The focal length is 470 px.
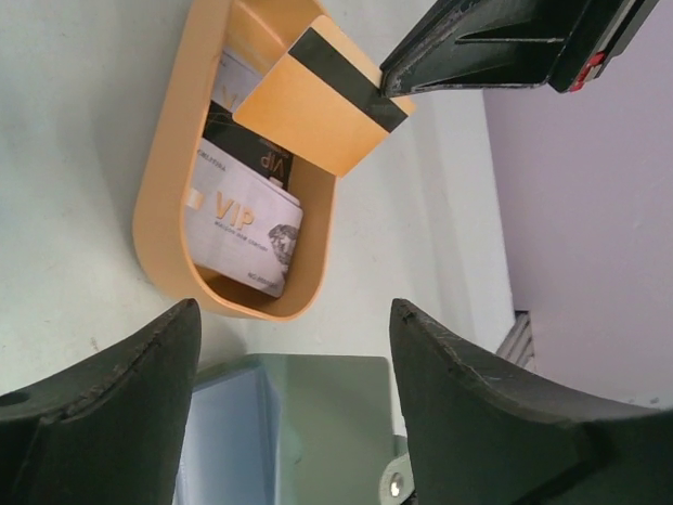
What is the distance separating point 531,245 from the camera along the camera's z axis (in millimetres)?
774

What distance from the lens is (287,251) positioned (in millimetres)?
264

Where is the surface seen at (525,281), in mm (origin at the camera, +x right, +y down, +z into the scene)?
(310, 48, 796)

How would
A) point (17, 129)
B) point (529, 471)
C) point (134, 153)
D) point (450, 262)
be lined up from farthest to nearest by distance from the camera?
point (450, 262), point (134, 153), point (17, 129), point (529, 471)

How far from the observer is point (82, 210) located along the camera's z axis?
0.192 m

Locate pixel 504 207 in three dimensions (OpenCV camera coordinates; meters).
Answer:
(0.271, -0.073, 0.779)

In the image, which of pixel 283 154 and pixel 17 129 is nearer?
pixel 17 129

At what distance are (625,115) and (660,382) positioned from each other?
0.399 m

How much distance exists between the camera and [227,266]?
0.745 ft

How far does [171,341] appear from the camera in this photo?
111 millimetres

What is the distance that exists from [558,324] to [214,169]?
2.374ft

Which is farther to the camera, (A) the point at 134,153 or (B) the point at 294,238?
(B) the point at 294,238

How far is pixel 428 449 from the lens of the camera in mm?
106

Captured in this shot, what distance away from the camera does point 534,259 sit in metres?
0.778

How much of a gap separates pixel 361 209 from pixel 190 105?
20.6 centimetres

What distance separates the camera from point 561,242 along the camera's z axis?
74.9 cm

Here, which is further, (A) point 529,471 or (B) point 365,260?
(B) point 365,260

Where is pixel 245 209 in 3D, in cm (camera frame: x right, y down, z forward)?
(-4.7, -2.2, 23.7)

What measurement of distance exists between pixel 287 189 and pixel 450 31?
128mm

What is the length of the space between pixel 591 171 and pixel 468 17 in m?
0.594

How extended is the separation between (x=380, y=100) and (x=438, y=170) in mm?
326

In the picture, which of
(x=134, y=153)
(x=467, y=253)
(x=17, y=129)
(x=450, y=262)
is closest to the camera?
(x=17, y=129)

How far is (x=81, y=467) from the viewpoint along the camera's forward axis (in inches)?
2.54
